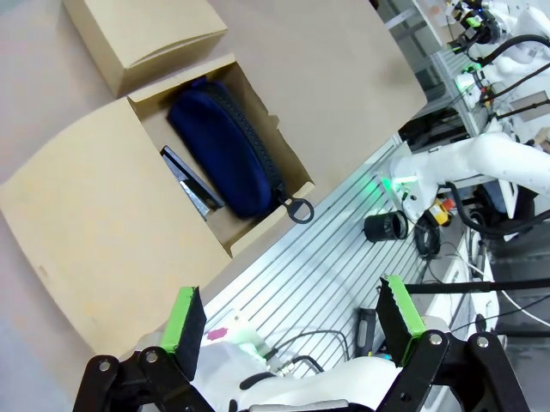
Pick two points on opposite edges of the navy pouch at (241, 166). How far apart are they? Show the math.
True size ≈ 21.3 cm
Edges: (186, 90), (272, 209)
Size in the image = sqrt((272 - 186)^2 + (209 - 90)^2) = 147 px
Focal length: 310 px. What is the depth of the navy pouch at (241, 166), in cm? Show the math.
Depth = focal length * true size / size in the image = 310 * 21.3 / 147 = 44.9 cm
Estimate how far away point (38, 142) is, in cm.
33.7
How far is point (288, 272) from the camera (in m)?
0.70
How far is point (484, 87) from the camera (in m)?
1.63
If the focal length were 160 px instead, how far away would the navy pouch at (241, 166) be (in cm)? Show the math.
Depth = focal length * true size / size in the image = 160 * 21.3 / 147 = 23.2 cm
